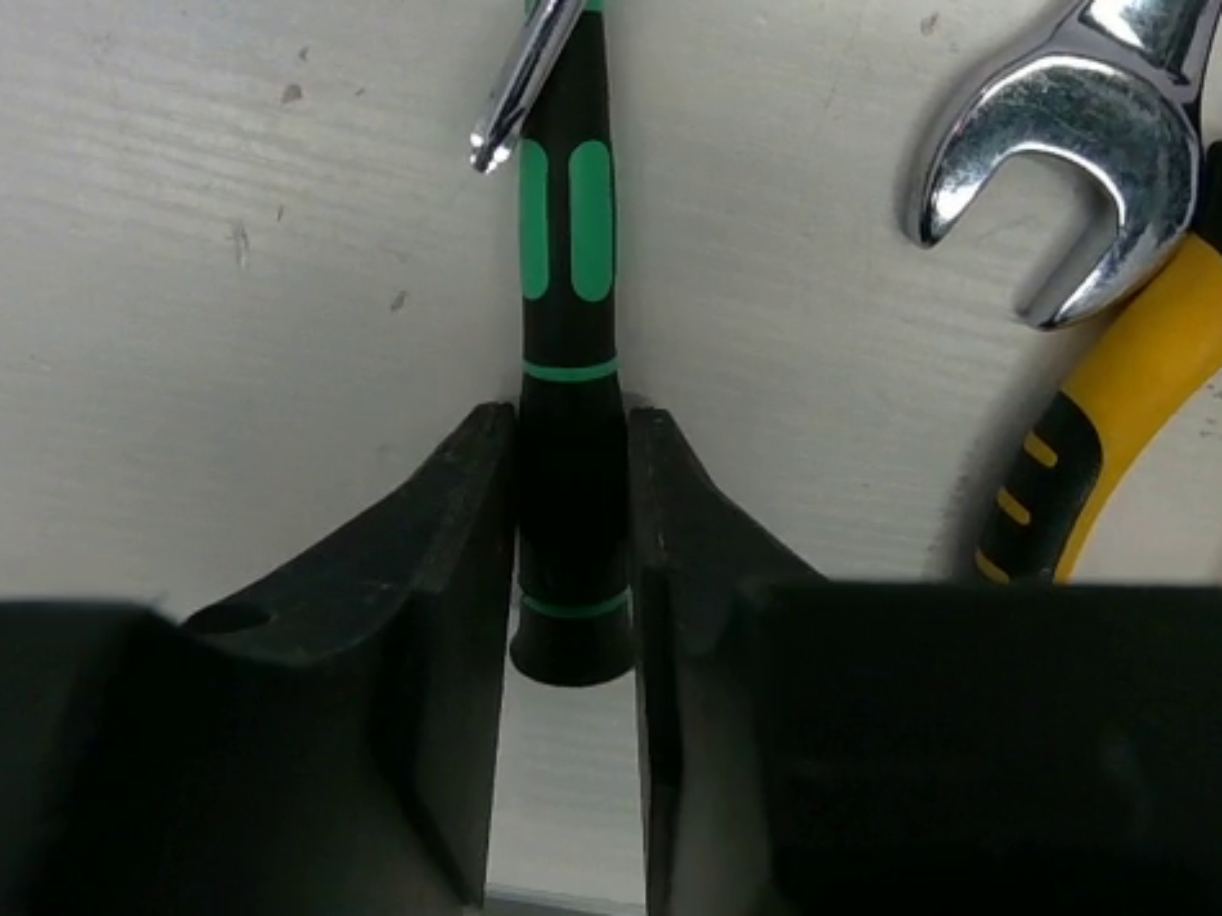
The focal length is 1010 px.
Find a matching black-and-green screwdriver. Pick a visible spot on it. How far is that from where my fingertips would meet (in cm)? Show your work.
Where the fingertips would meet: pixel (568, 431), depth: about 14.9 cm
Matching black-and-green screwdriver: pixel (569, 641), depth: about 14.5 cm
Forward = object depth - fingertip depth = 14.5 - 14.9 = -0.4 cm
Right of the fingertips: about 0.0 cm
Down from the fingertips: about 3.0 cm
Distance = sqrt(forward^2 + right^2 + down^2) = sqrt((-0.4)^2 + 0.0^2 + 3.0^2) = 3.0 cm
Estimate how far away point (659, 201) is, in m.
0.14
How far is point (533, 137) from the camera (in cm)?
12.8
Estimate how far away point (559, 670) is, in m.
0.15
